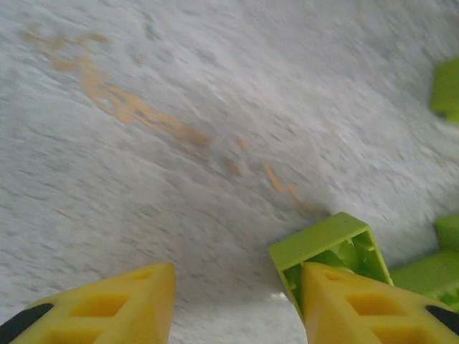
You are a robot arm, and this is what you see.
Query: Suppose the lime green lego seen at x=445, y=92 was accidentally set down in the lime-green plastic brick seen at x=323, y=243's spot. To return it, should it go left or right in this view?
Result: Right
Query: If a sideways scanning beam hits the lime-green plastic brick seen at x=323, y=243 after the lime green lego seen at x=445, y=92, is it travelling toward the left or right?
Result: Left
